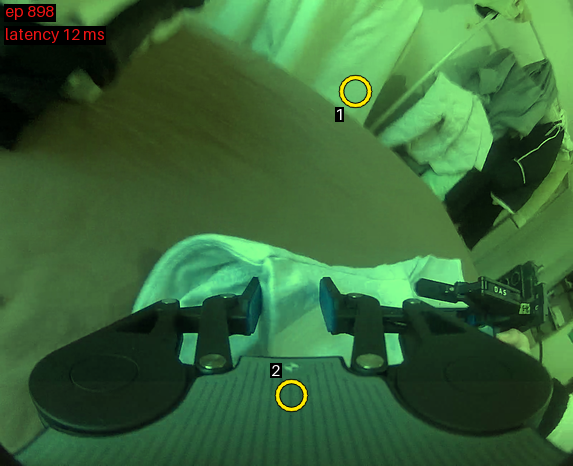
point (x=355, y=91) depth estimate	80cm
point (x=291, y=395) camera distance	5cm
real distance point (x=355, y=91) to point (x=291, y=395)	92cm
